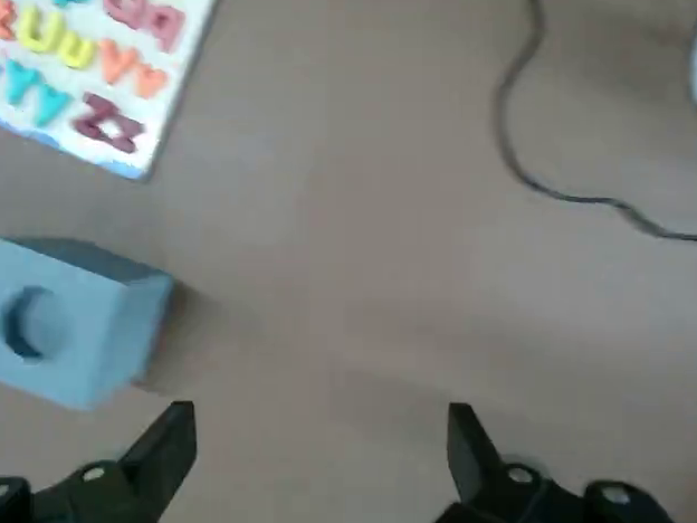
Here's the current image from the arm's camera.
[request] Between the spot at pixel column 517, row 288 and the grey block @ column 65, row 320, what's closest to the camera?
[reply] The grey block @ column 65, row 320.
[request] What's the camera depth reading for the spot at pixel column 651, row 186? (in inches)
[reply] 13.7 inches.
[request] How far from the grey block @ column 65, row 320 is the spot at pixel column 563, row 397? (in inches)
[reply] 15.0 inches.
[request] Judging from the image, how far is the spot at pixel column 517, row 288 from the spot at pixel column 258, row 79? (in inches)
[reply] 10.6 inches.
[request] Camera-to-spot at pixel column 685, row 69 range? (in inches)
[reply] 13.6 inches.
